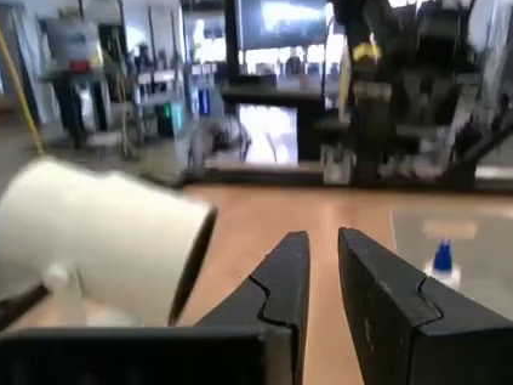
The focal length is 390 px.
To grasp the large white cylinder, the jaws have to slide left.
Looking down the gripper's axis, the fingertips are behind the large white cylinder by 0.161 meters.
